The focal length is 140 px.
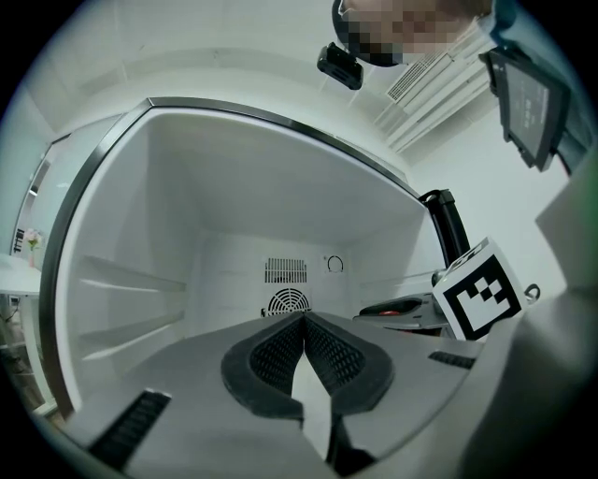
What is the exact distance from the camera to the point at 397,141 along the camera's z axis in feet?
4.515

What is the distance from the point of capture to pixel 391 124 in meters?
1.375

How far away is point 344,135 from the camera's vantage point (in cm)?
116.7
